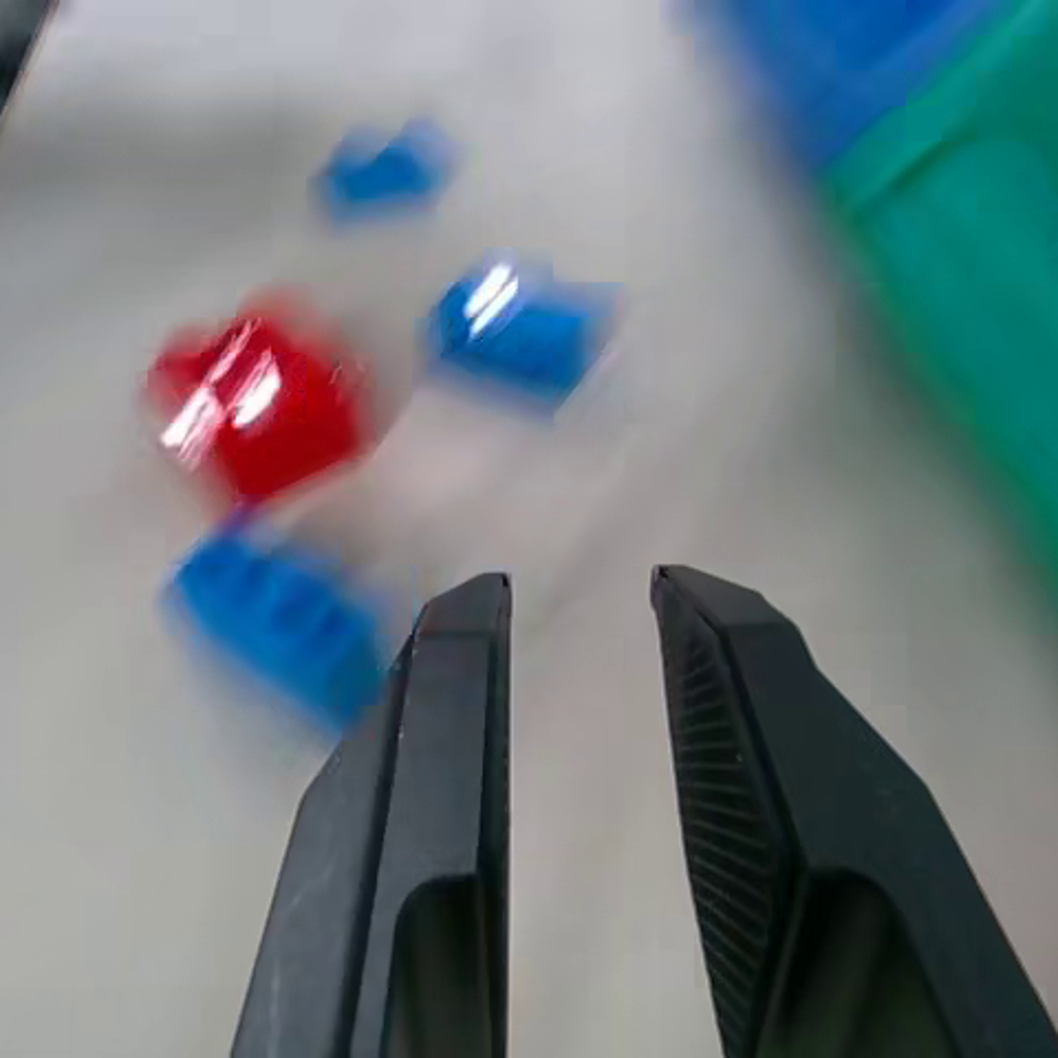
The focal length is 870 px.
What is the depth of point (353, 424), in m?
0.17
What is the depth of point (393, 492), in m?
0.18
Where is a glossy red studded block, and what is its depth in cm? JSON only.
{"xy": [256, 395], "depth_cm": 16.3}
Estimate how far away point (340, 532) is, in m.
0.17
